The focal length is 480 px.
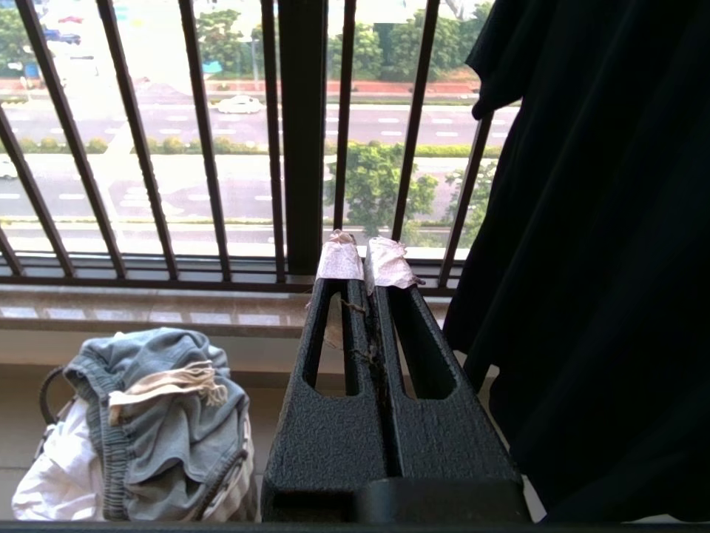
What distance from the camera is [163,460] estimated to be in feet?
2.271

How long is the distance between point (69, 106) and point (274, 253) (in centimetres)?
59.0

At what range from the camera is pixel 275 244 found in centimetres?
124.5

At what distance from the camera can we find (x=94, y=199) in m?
1.142

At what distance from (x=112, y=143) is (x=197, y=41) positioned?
33.0cm

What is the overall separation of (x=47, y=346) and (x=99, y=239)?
0.336 metres

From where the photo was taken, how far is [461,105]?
3.247 ft

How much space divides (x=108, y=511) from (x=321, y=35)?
2.854 feet

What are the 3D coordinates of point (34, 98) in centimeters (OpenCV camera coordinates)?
(-68.4, -35.9, 96.9)

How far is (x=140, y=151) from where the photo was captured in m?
1.061

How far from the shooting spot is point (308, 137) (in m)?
1.023

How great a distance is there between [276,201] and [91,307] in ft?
1.968

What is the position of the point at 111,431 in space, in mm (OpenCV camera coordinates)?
(-376, 256, 710)

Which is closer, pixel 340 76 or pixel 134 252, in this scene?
pixel 340 76

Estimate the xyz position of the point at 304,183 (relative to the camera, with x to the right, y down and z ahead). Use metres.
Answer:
(-0.118, -0.192, 1.105)

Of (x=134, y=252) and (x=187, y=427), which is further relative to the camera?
(x=134, y=252)

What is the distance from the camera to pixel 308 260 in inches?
49.52

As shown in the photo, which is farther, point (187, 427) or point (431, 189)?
point (431, 189)

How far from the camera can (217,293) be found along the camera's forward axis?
129.6 centimetres

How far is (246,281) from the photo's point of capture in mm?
1275

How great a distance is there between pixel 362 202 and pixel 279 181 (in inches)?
7.97
